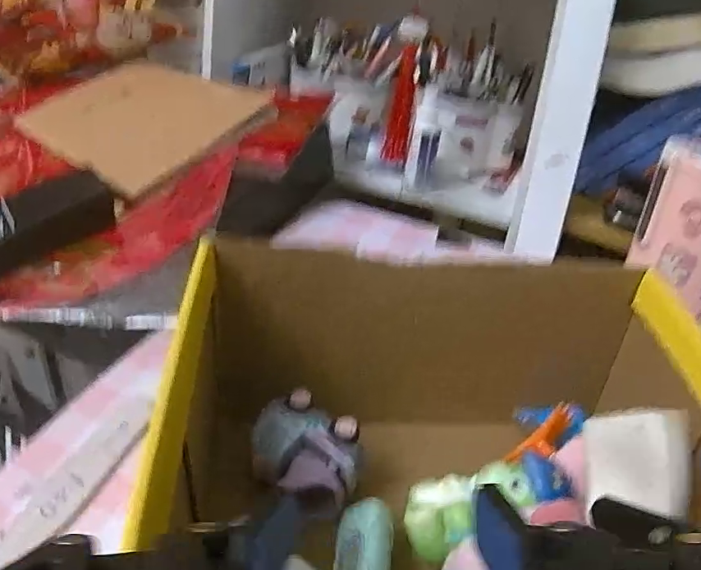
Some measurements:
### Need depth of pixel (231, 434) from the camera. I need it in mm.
324 millimetres

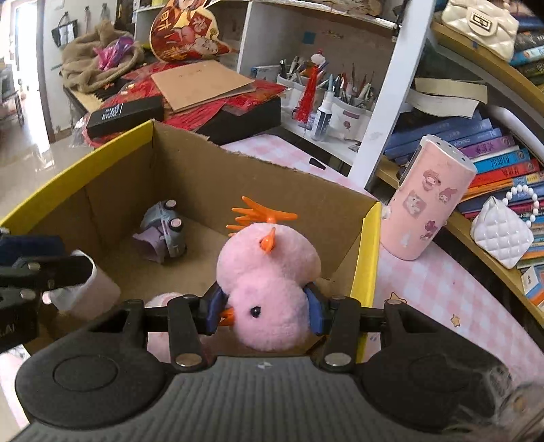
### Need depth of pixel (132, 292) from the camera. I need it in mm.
223 millimetres

